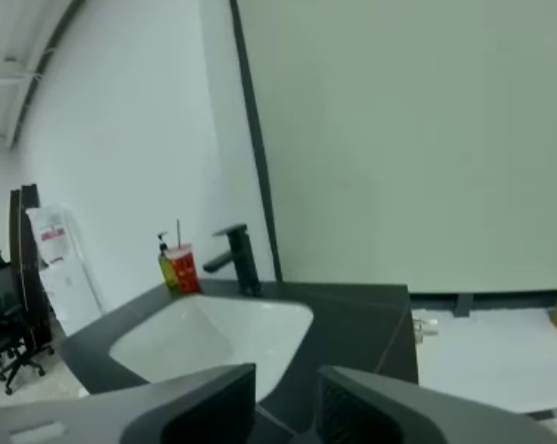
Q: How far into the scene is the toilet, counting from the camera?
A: not in the image
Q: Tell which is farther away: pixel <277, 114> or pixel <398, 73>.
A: pixel <277, 114>
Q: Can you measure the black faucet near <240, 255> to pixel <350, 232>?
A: 43.5 cm
